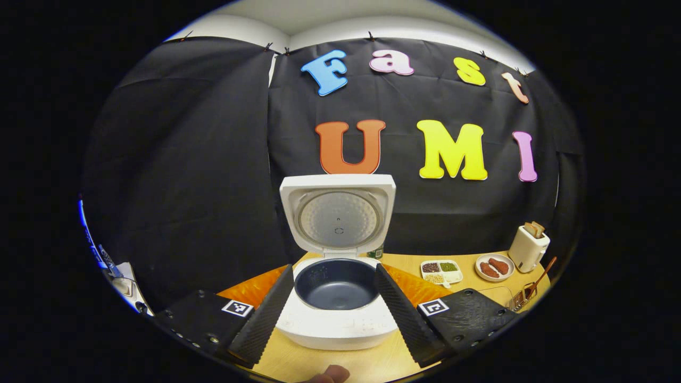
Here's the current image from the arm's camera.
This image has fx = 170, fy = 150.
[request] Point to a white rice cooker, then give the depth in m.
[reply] (x=336, y=324), 0.185 m
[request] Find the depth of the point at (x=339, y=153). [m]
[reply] It's roughly 0.729 m from the lens.
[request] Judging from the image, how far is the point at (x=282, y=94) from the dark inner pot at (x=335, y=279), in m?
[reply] Straight line: 0.941 m.
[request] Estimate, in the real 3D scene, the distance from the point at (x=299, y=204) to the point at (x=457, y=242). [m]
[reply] approx 0.761 m
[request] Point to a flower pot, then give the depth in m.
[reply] I can't find the flower pot in this picture.
